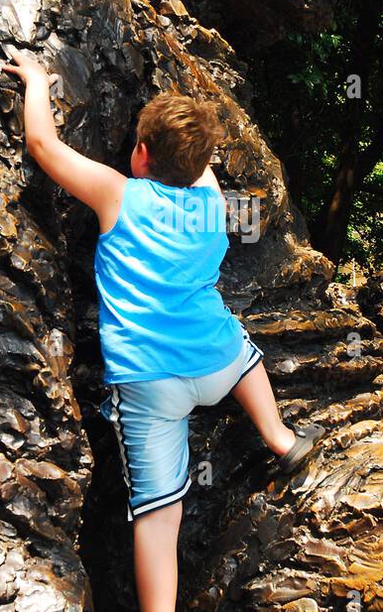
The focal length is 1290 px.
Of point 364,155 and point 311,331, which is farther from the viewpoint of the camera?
point 364,155

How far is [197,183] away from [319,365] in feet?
2.13

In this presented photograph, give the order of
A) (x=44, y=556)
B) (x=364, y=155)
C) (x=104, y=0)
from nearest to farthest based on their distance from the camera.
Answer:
(x=44, y=556) < (x=104, y=0) < (x=364, y=155)

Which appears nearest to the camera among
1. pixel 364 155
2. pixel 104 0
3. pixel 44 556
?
pixel 44 556

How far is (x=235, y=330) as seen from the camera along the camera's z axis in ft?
10.7

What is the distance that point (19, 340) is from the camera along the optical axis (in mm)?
3011

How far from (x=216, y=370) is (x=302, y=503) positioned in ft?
1.30

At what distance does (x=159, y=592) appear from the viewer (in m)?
3.11

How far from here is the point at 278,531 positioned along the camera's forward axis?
10.5 ft

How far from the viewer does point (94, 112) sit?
3.36 meters

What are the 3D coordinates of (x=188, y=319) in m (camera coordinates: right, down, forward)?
(-0.01, 0.03, 3.15)

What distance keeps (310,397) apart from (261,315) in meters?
0.26

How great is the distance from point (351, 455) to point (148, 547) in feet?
1.90

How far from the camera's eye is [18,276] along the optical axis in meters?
3.05

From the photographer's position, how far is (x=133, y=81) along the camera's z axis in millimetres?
3478

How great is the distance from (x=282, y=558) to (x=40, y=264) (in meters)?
0.93

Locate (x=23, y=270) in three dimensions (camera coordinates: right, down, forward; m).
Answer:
(-0.40, -0.08, 3.04)

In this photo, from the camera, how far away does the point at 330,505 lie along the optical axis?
3159mm

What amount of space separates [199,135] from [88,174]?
29 cm

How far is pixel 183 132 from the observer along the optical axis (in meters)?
3.12

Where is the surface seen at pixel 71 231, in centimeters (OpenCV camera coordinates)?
(-31, -20, 337)

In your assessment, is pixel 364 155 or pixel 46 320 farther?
pixel 364 155

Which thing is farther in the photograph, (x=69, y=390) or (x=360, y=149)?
(x=360, y=149)
